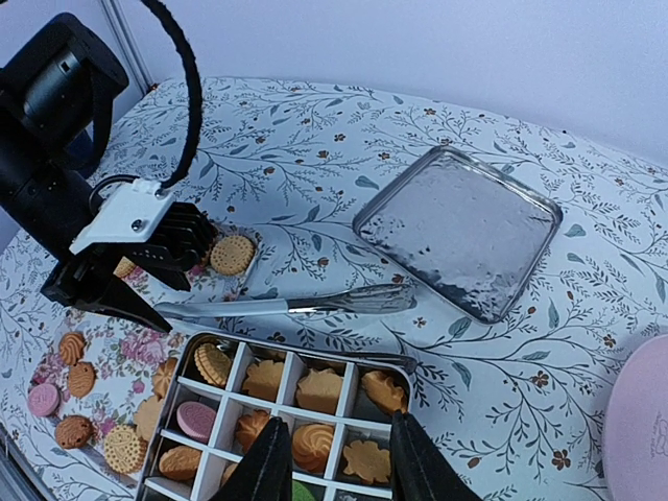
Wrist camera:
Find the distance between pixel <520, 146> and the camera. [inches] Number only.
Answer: 17.1
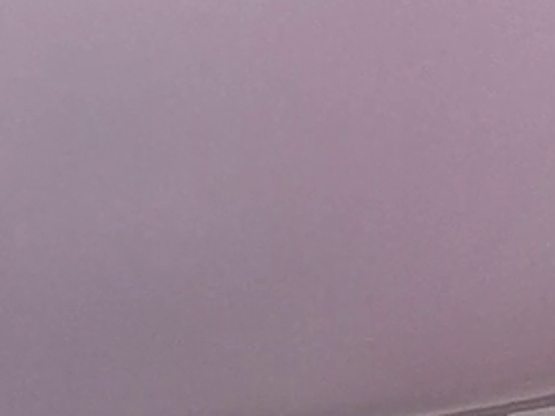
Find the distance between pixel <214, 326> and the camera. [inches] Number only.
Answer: 20.1
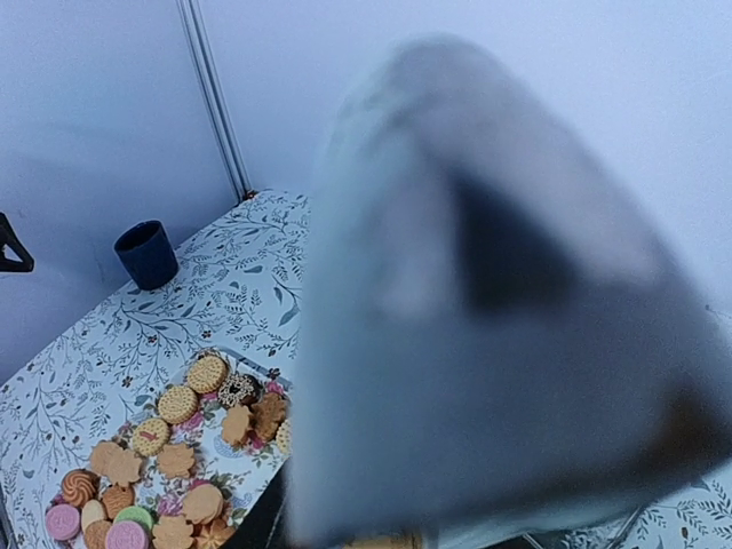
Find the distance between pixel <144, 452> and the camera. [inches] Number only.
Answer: 12.8
